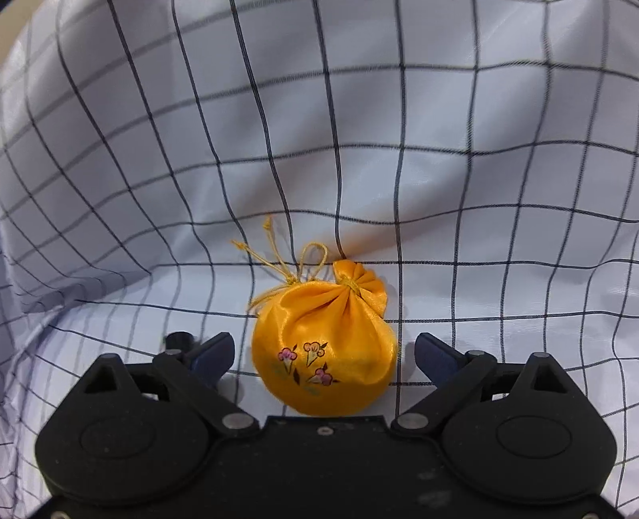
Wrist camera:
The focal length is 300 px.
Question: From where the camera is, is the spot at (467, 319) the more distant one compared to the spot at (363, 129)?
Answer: yes

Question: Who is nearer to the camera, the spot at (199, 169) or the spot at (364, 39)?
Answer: the spot at (364, 39)

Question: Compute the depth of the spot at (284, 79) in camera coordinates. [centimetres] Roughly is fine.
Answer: 11 cm

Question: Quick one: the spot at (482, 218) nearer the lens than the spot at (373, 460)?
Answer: no

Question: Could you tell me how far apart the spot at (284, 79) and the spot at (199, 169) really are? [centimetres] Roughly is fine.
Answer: 7 cm

